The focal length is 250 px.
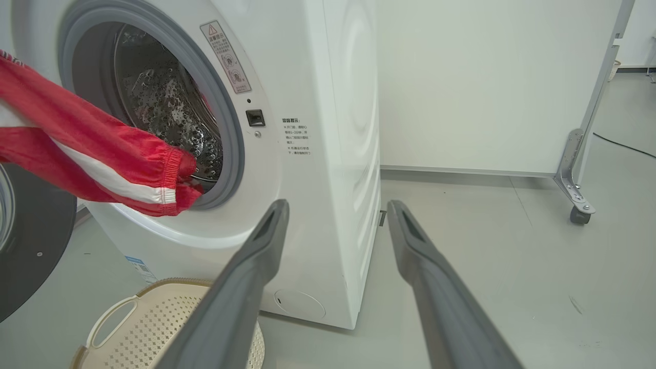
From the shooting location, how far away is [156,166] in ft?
1.044

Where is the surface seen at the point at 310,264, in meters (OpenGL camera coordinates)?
(-0.024, -0.104, -0.425)

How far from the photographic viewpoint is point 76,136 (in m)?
0.260

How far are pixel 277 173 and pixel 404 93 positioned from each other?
0.641 m

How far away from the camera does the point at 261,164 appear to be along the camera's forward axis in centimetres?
35.7

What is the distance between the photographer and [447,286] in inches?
2.74

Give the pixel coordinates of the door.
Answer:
(35, 246)

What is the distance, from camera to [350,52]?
36.5 cm

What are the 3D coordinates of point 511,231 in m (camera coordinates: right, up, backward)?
(0.548, -0.086, -0.719)

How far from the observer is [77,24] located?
0.318 metres

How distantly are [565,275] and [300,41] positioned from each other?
0.767 m

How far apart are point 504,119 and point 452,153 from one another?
17.6 cm

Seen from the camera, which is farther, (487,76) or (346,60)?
(487,76)

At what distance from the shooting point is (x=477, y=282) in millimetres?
601

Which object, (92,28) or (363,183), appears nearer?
(92,28)

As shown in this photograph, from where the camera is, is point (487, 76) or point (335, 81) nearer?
point (335, 81)

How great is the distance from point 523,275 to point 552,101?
509mm

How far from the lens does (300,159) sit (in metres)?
0.313
